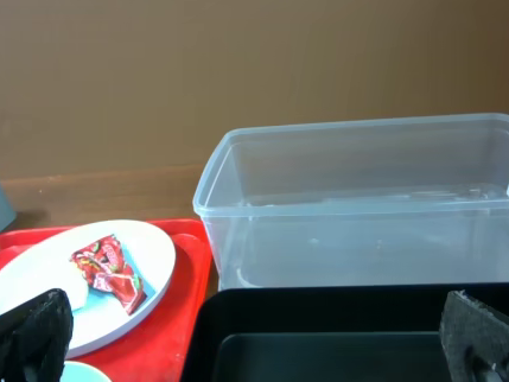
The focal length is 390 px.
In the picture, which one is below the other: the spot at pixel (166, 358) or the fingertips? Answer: the spot at pixel (166, 358)
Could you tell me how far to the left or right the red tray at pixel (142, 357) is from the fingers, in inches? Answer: left by 3.6 inches
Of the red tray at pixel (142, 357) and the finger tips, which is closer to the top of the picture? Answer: the finger tips
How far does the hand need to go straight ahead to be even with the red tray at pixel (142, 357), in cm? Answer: 14.5 centimeters
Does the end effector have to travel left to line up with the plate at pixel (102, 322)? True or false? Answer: true
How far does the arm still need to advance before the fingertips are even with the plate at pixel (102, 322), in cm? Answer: 18.1 centimeters
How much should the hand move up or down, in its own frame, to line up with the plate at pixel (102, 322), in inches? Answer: down by 7.7 inches
